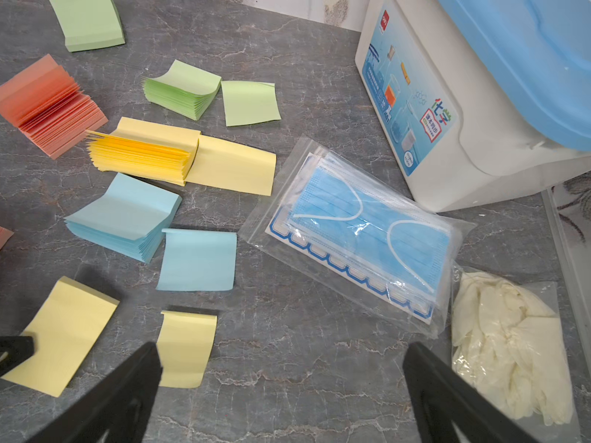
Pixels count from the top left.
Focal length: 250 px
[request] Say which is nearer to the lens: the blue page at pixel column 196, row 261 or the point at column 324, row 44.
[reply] The blue page at pixel column 196, row 261
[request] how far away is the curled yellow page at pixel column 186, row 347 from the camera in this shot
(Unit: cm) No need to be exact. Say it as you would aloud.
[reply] Twenty-four centimetres
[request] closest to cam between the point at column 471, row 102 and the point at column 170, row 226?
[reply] The point at column 471, row 102
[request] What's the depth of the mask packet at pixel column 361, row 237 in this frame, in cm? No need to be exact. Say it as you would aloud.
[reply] Thirty centimetres
